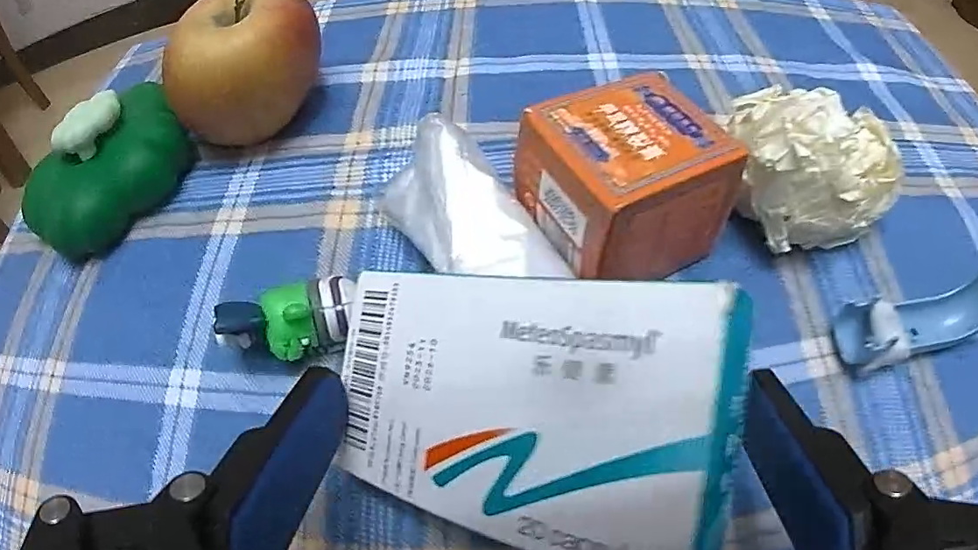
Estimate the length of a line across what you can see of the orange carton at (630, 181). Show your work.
True size ≈ 6.2 cm
Edges: (526, 211), (746, 150)
Apparent size = √((746 - 526)² + (211 - 150)²) = 228 px
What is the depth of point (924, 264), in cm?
16.5
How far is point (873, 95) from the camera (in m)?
0.232
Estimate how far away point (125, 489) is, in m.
0.108
